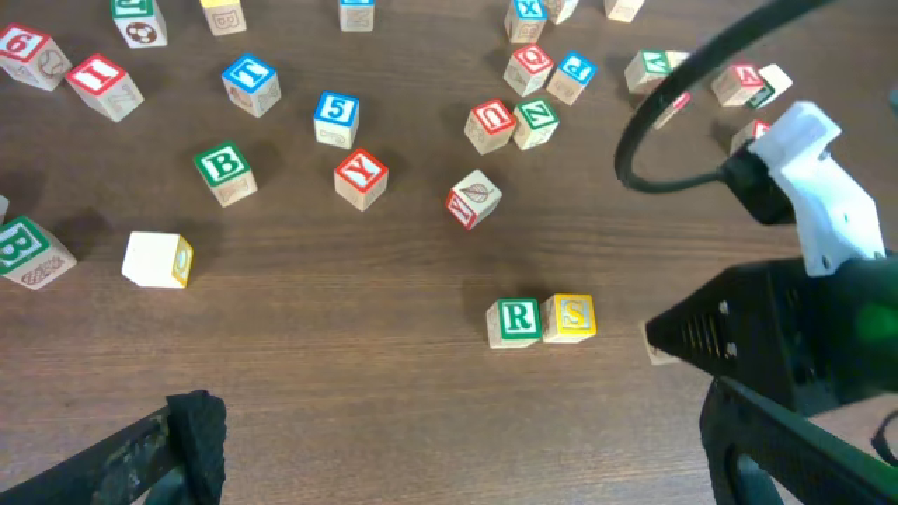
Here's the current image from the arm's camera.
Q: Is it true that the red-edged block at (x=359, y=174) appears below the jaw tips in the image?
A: no
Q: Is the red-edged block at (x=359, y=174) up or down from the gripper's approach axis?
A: down
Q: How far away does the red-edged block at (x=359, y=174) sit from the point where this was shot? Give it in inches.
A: 13.6
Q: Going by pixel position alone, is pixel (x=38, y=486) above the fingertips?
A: no
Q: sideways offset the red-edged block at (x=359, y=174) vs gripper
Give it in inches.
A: left: 2.7
